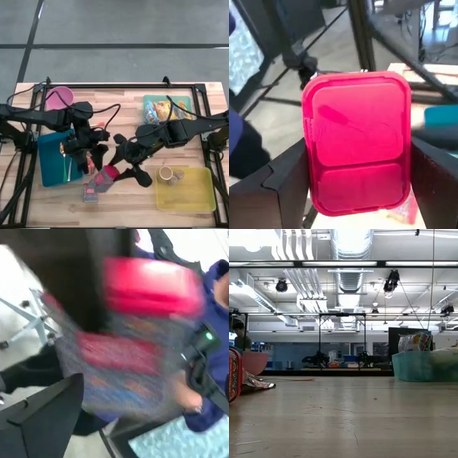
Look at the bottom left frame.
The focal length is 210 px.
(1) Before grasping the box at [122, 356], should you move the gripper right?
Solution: No
